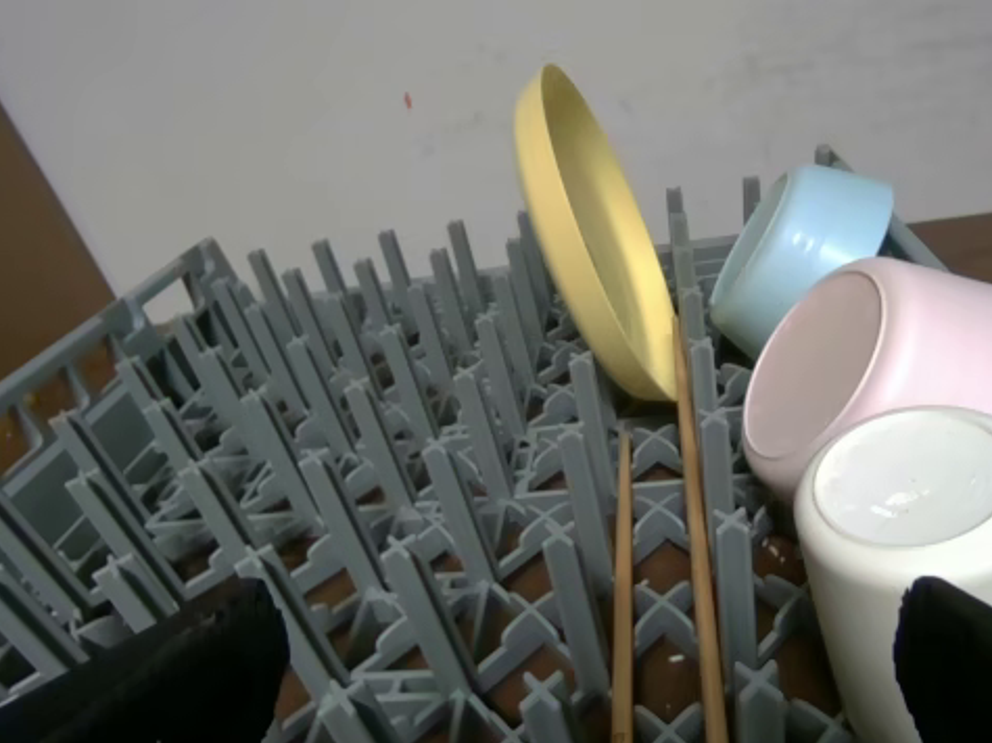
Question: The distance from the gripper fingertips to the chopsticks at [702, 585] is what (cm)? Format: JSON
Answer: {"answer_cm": 15.1}

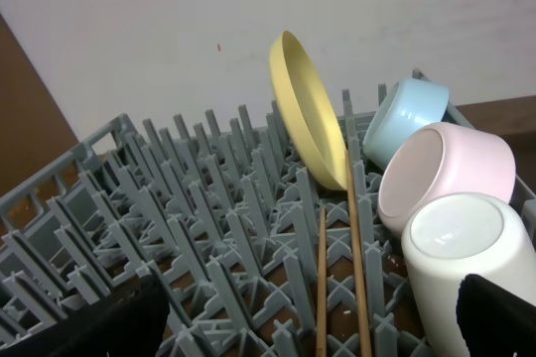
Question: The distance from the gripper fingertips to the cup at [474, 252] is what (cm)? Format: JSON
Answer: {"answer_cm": 8.5}

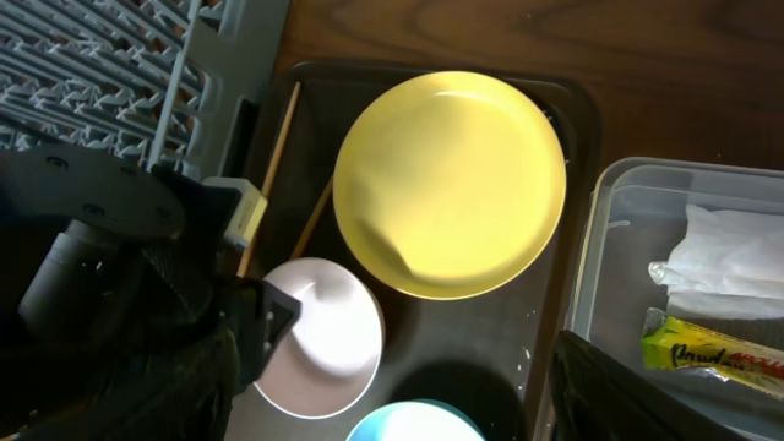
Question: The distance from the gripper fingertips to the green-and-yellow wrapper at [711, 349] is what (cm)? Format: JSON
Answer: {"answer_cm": 26.6}

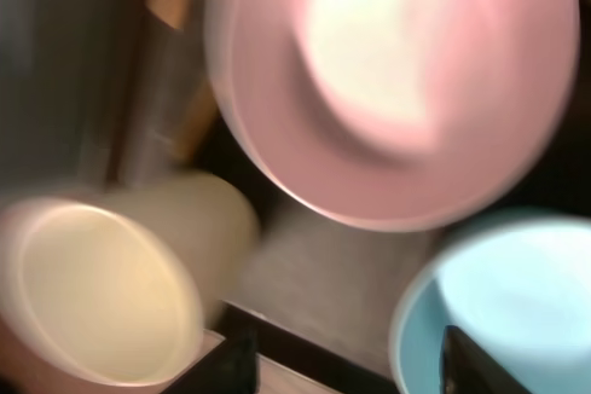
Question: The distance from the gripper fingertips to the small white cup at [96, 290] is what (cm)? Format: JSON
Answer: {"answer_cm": 11.8}

